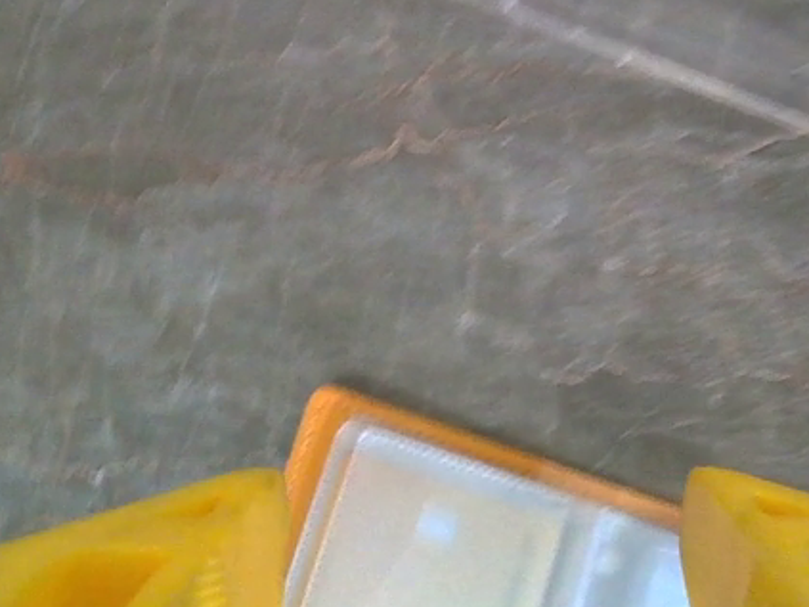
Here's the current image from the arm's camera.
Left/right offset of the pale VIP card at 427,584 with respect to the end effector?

13 millimeters left

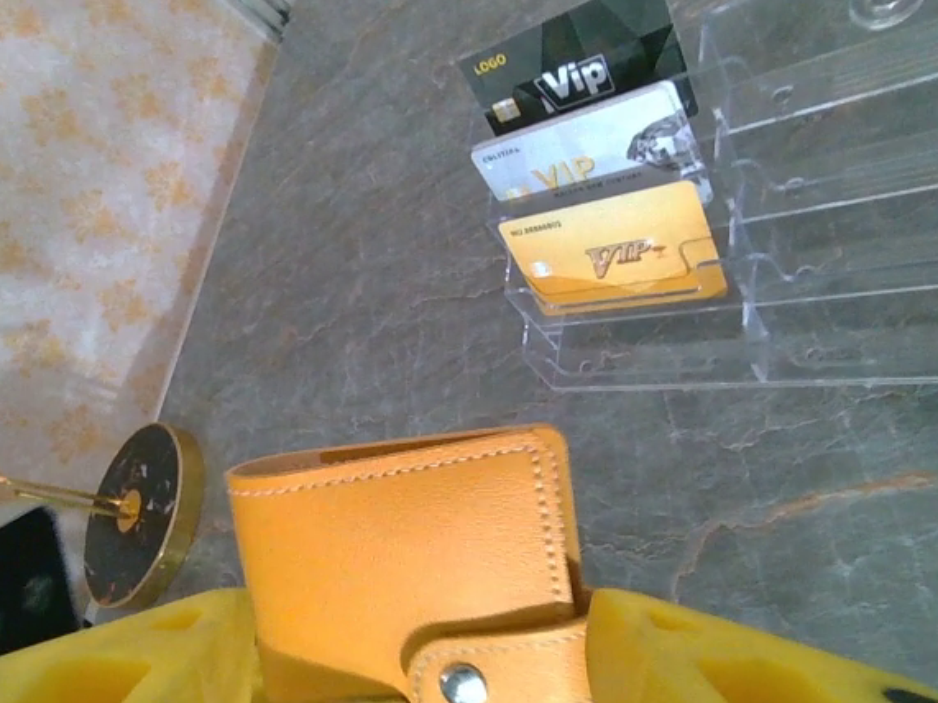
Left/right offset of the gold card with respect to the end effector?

88 millimeters right

